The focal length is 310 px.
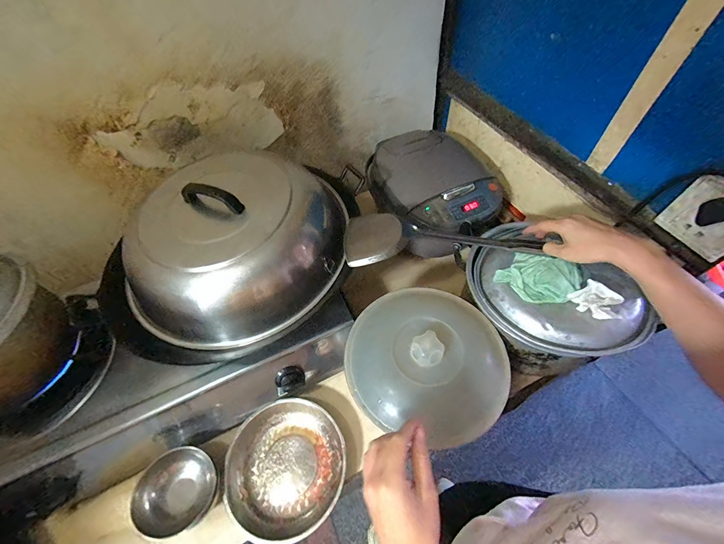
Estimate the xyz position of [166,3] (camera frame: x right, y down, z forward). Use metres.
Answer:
(-0.313, -0.429, 0.490)

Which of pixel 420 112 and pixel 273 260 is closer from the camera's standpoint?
pixel 273 260

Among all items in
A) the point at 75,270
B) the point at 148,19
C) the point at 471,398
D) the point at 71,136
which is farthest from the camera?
the point at 75,270

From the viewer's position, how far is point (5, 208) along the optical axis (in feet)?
1.956

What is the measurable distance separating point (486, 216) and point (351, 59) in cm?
45.1

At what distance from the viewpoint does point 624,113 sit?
18.92 inches

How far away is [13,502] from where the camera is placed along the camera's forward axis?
1.542 ft

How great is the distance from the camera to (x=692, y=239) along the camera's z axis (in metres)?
0.426

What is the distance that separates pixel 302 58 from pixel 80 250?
0.664m

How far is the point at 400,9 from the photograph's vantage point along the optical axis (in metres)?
0.653

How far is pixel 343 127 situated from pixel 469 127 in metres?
0.330

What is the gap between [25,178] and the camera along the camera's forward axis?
0.582 m

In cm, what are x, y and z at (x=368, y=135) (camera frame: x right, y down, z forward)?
(1.7, -36.2, 81.1)

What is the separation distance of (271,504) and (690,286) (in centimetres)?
66.0

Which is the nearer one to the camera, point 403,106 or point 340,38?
point 340,38

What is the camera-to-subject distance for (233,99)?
630 mm

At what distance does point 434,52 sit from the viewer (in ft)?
2.451

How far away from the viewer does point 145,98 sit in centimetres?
56.5

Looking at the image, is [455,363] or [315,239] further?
[315,239]

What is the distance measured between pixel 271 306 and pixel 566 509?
45.4 cm

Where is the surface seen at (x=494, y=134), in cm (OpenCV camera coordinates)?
(31.7, -33.1, 73.5)

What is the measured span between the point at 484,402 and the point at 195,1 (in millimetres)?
777

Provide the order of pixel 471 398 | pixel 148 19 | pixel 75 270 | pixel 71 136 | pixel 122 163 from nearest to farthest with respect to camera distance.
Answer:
pixel 471 398
pixel 148 19
pixel 71 136
pixel 122 163
pixel 75 270
